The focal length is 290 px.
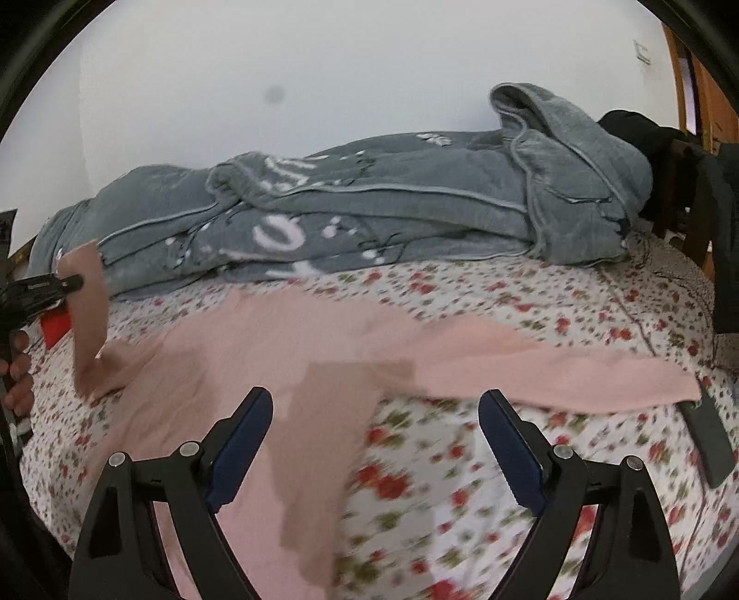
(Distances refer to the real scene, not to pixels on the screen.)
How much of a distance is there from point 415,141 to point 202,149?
635 millimetres

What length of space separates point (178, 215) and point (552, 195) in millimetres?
720

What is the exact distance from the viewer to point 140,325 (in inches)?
17.40

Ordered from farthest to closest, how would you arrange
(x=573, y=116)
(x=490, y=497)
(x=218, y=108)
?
(x=218, y=108) > (x=573, y=116) > (x=490, y=497)

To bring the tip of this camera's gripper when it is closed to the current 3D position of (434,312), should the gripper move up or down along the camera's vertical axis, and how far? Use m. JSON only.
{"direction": "up", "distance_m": 0.038}

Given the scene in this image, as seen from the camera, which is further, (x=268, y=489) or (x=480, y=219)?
(x=480, y=219)

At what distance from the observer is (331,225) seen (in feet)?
1.525

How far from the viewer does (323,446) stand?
0.714ft

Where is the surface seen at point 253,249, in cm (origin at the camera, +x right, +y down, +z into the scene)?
(-21.8, -11.7, 47.1)

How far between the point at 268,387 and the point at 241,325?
15.8 cm

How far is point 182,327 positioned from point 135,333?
136mm

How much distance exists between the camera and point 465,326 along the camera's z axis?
275 millimetres

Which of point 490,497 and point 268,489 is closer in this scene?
point 490,497

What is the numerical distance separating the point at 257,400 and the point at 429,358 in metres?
0.197

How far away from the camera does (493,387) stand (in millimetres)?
241

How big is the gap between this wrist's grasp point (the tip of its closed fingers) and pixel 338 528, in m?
0.122

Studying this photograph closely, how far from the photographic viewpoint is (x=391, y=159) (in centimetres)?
50.2

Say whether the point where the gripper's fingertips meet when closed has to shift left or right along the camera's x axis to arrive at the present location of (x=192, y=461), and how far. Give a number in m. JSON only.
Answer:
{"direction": "left", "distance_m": 0.052}

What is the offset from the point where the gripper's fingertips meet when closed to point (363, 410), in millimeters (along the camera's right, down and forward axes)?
(-12, 49, 116)

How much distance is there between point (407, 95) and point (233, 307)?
2.191ft

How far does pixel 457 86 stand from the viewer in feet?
1.831

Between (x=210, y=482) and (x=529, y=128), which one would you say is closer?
(x=210, y=482)

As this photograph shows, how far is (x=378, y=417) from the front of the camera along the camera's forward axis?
242 millimetres

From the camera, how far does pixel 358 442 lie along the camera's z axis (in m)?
0.219

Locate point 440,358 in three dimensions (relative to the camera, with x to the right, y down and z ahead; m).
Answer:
(0.062, 0.042, 0.265)

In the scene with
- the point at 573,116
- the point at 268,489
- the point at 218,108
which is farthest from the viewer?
the point at 218,108

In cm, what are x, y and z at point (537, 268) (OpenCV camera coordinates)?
(28.2, -7.9, 43.3)
